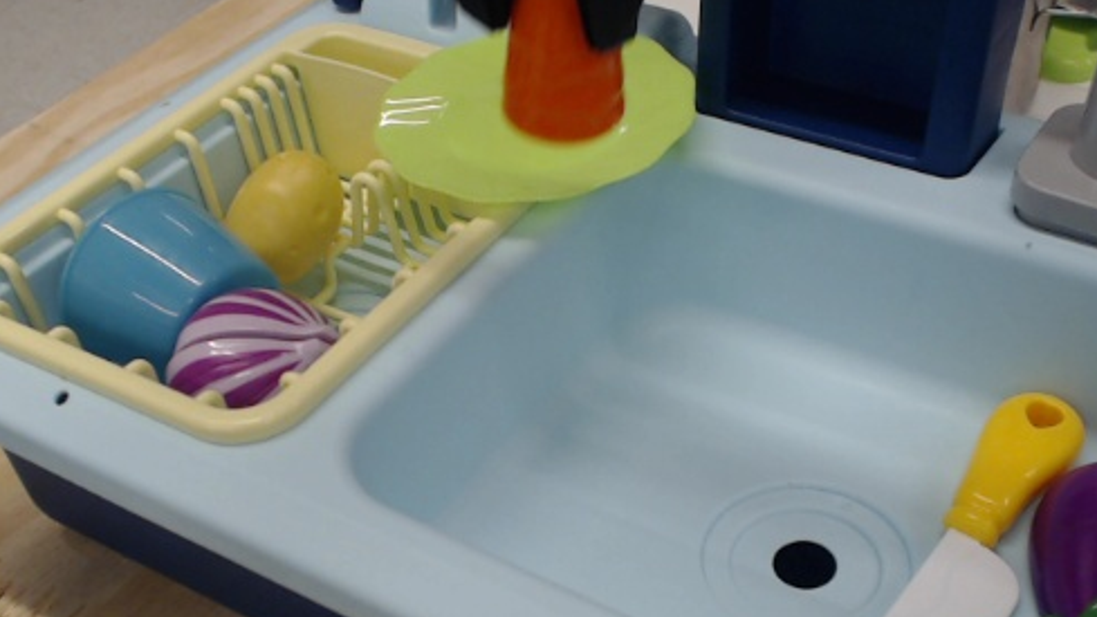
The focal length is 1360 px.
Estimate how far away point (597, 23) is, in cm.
32.0
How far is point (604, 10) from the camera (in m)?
0.315
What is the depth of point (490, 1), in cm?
33.2
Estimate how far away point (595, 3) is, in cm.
31.4
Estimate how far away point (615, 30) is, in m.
0.320
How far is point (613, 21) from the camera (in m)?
0.318
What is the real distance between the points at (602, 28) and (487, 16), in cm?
3.1
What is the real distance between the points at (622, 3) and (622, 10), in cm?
0.2
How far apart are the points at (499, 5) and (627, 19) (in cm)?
3.9
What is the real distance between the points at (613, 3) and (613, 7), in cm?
0.1
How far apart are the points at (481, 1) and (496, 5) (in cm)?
0.9
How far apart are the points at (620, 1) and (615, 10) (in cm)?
0.3
